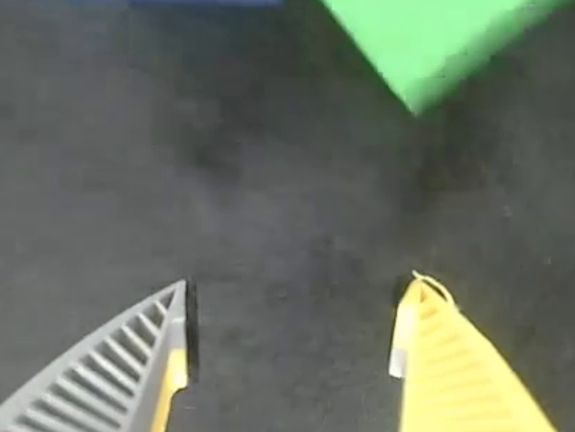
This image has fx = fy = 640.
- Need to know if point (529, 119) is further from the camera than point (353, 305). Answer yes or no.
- No.
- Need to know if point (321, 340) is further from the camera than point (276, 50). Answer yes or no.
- Yes.
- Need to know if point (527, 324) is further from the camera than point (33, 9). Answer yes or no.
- Yes.
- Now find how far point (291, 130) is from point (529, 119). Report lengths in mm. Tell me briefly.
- Around 48 mm, point to point.
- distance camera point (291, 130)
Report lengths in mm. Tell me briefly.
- I'd estimate 141 mm.
